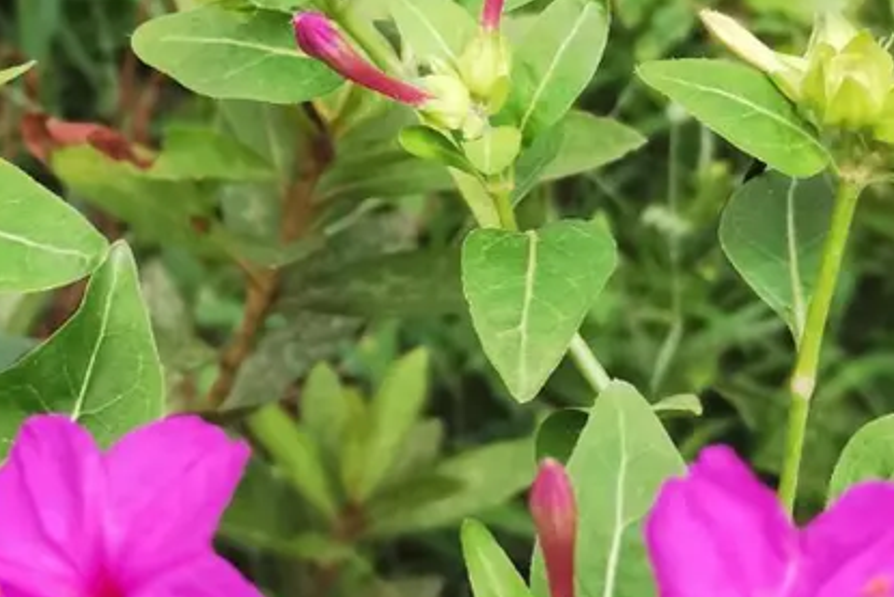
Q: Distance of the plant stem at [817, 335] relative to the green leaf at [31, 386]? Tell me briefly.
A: 0.075 m or so.
